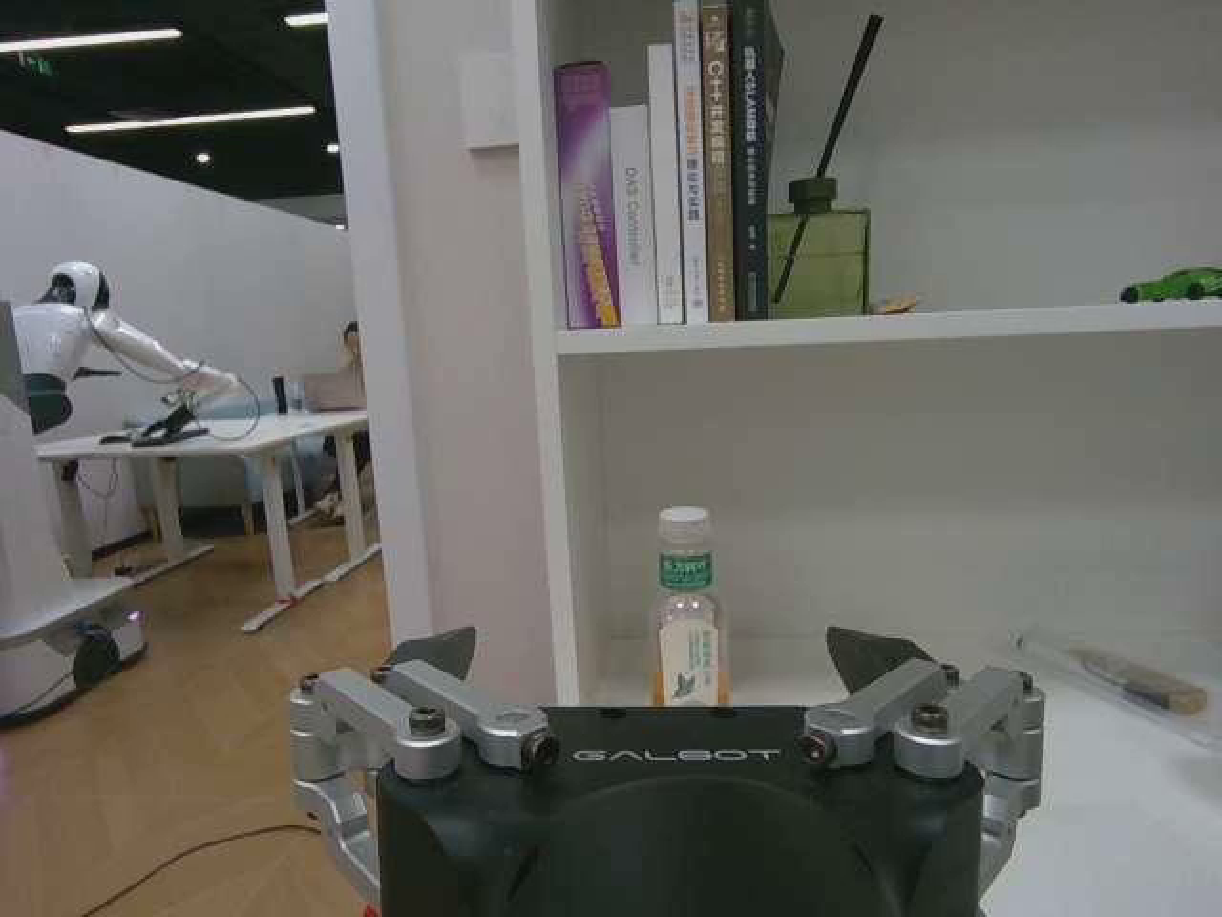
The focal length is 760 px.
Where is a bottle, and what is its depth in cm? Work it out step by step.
Location: (690, 619)
Opposite edges: (656, 607), (719, 604)
Size in the image = √((719 - 656)² + (607 - 604)²) = 63 px
Real size ≈ 4.8 cm
Depth = focal length × real size / size in the image = 760 × 4.8 / 63 = 57.9 cm
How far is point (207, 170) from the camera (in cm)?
581.5
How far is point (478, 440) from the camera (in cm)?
84.3
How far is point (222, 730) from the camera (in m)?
2.168
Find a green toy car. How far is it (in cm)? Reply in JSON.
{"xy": [1194, 281], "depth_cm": 56.5}
